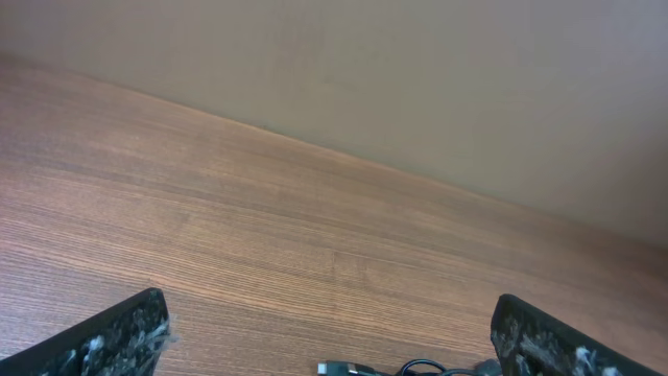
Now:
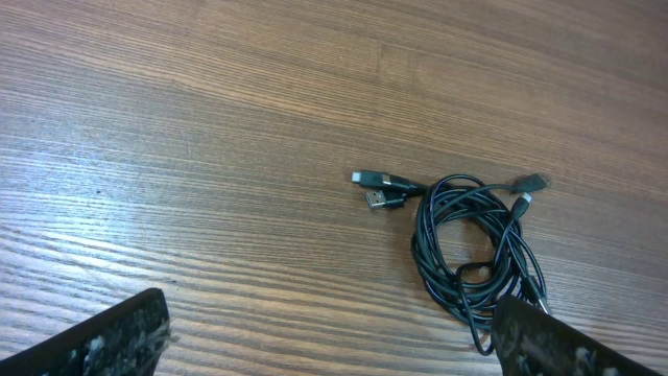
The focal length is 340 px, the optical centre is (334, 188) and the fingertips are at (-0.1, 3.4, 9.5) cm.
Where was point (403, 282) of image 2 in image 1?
out of view
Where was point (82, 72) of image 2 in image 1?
[62, 272]
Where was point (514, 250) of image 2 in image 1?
out of view
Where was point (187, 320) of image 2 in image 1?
out of view
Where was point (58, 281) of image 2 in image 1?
out of view
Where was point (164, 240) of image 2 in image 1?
out of view
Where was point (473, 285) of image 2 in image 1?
out of view
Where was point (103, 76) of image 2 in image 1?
[82, 276]
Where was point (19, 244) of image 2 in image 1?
out of view
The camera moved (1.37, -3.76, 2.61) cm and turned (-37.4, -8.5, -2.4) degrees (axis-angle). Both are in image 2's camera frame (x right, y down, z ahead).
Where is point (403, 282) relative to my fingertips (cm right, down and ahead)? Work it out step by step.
In image 1: out of view, so can't triangulate
Depth by eye ≈ 24.7 cm
Right of the camera = (x - centre x) · depth / focal length = (403 - 334) · 24.7 / 340 = 5.0 cm
Down from the camera = (y - centre y) · depth / focal length = (282 - 188) · 24.7 / 340 = 6.8 cm
Offset = (right, down, depth) - fingertips = (5.0, 6.8, 24.7) - (-0.1, 3.4, 9.5) = (5.1, 3.4, 15.2) cm
Would closing now pinch that exact spot? no
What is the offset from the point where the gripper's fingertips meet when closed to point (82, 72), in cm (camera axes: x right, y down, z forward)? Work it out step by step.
In image 1: (62, 272)
Lens distortion: small
With the camera's turn undone = (62, 272) rotated by (37.4, 8.5, 2.4) degrees = (124, 32)
Shift in x = 124 - 82 = 42 px
Pixels from centre = 124 - 334 = -210 px
Depth = (focal length · move right - pixels from centre · move ahead) / shift = (340 · 1.37 - (-210) · 2.61) / 42 = (465.8 - (-548.1)) / 42 = 1013.9 / 42 = 24.1 cm
Right of the camera ≈ -18.2 cm
Down from the camera ≈ -8.3 cm
Offset = (right, down, depth) - fingertips = (-18.2, -8.3, 24.1) - (-0.1, 3.4, 9.5) = (-18.1, -11.7, 14.6) cm
Would closing now pinch that exact spot? no
